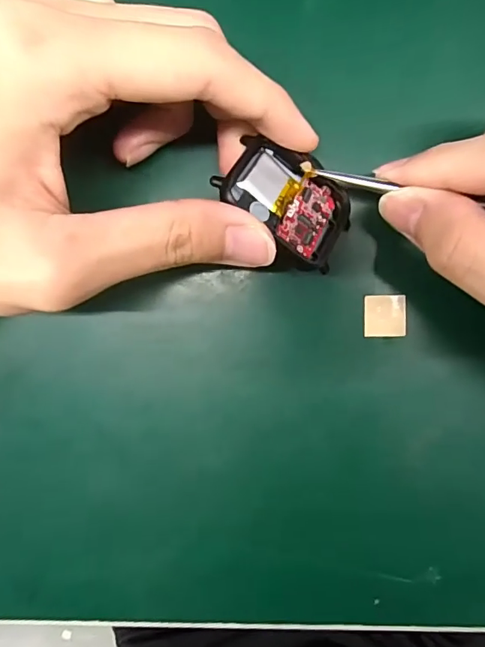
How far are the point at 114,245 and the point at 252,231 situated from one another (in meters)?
0.040

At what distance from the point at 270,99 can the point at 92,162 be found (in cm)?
6.5

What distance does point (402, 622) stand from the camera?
0.183m

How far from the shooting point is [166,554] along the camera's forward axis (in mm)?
189

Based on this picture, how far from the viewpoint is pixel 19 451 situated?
19.1cm

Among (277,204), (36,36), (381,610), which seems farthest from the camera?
(381,610)

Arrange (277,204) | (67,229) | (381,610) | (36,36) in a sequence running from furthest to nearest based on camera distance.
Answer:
(381,610) > (277,204) > (67,229) > (36,36)

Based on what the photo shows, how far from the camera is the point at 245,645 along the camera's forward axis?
352 mm

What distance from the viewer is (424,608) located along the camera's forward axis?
0.182 m

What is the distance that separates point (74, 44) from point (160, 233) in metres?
0.051

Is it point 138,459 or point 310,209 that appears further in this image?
point 138,459

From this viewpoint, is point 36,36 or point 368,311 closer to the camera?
point 36,36

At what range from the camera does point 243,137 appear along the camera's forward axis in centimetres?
16.0

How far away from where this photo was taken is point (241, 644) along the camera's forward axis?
0.352m

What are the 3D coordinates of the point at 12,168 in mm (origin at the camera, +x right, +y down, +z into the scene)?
(-60, -40, 122)

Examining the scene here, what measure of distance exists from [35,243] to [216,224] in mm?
50

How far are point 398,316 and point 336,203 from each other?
48 mm

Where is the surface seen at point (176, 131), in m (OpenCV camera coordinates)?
(-0.024, -0.069, 0.167)

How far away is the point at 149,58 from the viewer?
0.119 m

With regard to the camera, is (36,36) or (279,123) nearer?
(36,36)

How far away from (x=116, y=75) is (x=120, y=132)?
46 millimetres

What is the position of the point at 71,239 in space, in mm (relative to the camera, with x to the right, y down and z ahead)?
(-47, -23, 129)

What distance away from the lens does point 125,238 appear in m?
0.134
